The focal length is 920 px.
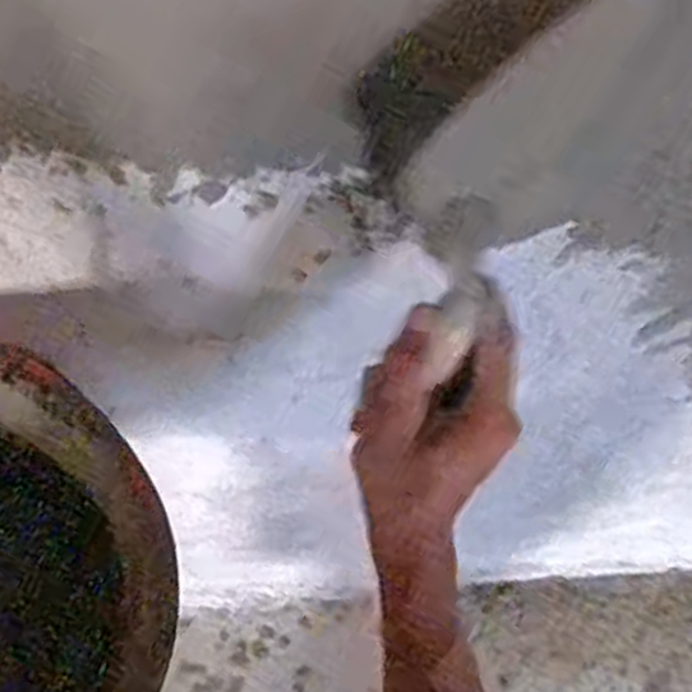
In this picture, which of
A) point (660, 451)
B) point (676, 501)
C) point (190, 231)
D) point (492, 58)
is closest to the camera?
point (492, 58)

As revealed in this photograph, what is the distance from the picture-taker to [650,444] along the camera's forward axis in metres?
0.94

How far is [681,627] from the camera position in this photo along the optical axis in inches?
56.26

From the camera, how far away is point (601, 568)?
1419 mm

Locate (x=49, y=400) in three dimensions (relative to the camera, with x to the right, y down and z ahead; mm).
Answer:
(-173, 31, 515)

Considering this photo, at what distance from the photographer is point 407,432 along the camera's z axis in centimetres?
47.2

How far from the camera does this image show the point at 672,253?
61.7cm

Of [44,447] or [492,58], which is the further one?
[44,447]

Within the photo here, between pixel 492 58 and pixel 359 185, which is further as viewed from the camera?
pixel 359 185

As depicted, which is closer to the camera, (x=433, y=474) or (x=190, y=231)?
(x=433, y=474)

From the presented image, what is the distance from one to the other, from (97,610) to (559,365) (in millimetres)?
408

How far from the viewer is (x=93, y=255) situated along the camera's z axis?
523mm

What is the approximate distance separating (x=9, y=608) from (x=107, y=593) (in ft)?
0.18

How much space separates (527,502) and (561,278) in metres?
0.47

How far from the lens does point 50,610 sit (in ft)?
1.63

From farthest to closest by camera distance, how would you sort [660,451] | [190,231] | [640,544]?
[640,544] → [660,451] → [190,231]

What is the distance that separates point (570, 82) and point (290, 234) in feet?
0.59

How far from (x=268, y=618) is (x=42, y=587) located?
2.931 ft

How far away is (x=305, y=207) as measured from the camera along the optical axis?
1.697 feet

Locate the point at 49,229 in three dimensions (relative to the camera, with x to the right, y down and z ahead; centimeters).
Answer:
(-16.6, -6.6, 49.8)

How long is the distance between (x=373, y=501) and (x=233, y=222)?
17.3cm

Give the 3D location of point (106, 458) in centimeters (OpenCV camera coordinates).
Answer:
(-13.9, 6.6, 51.6)

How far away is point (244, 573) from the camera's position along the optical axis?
4.386 ft
